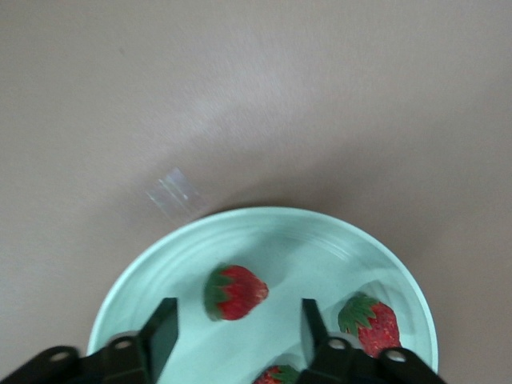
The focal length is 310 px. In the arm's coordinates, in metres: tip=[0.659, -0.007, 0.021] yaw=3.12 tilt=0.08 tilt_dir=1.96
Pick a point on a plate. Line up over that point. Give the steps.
Plate: pixel (305, 241)
Spot straight below the gripper: (239, 309)
Gap right in the image ≈ 0.039 m
Gap up in the image ≈ 0.032 m
Image right, in the arm's axes = (cos(yaw), sin(yaw)) = (cos(3.12), sin(3.12)) = (-1.000, 0.022)
Image up, in the arm's axes = (-sin(yaw), cos(yaw)) = (-0.022, -1.000)
Move = gap right * image right + gap up * image up = 0.039 * (-1.000, 0.022) + 0.032 * (-0.022, -1.000) = (-0.040, -0.031) m
Goal = tip + move = (0.659, -0.007) + (-0.040, -0.031) = (0.619, -0.038) m
Length of the move = sqrt((-0.040)^2 + (-0.031)^2) = 0.051 m
Already lined up (within 0.02 m)? 0.051 >= 0.02, so no
